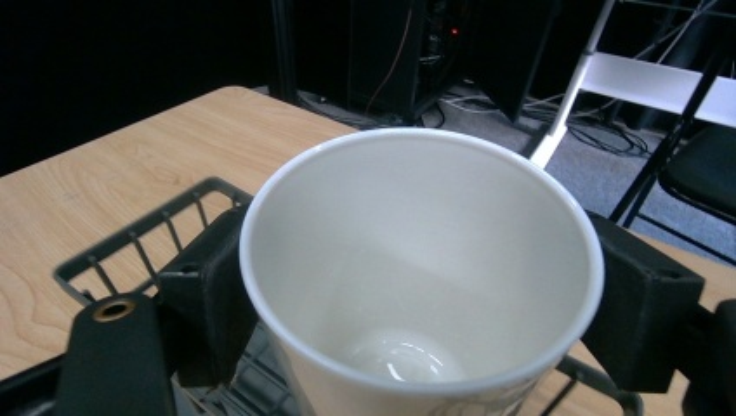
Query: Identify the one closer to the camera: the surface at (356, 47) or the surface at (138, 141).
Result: Should be the surface at (138, 141).
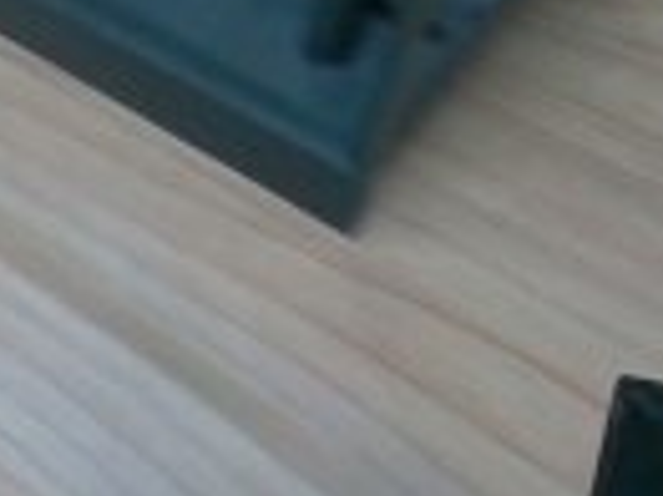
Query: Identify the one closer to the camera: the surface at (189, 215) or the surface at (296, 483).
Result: Should be the surface at (296, 483).
